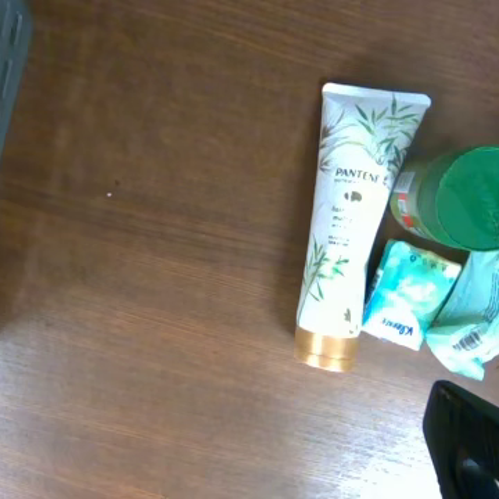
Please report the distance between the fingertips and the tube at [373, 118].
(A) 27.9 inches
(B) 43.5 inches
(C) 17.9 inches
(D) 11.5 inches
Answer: (D)
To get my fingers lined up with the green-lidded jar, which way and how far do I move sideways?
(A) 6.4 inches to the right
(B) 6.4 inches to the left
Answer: (A)
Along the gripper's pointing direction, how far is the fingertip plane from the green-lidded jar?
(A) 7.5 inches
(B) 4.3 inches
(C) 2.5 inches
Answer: (A)
